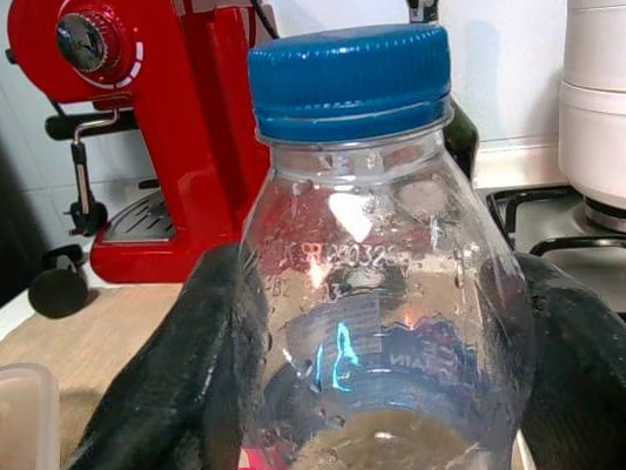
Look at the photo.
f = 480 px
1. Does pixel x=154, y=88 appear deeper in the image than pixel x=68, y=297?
No.
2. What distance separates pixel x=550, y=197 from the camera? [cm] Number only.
49.2
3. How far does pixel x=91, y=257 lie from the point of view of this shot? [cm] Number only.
49.4
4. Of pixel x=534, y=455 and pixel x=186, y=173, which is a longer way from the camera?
pixel x=186, y=173
